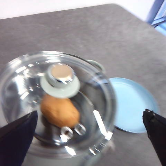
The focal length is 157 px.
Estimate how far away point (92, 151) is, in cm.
26.9
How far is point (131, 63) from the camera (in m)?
0.665
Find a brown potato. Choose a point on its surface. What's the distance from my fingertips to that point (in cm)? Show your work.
Where the fingertips would meet: pixel (90, 114), depth ≈ 13.3 cm
Brown potato: pixel (60, 111), depth ≈ 33.5 cm
Ahead = object depth - fingertip depth = 33.5 - 13.3 = 20.2 cm
Right of the fingertips ≈ -6.6 cm
Down from the fingertips ≈ 3.3 cm
Distance = √(ahead² + right² + down²) = √(20.2² + (-6.6)² + 3.3²) = 21.5 cm
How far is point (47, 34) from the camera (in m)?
0.663
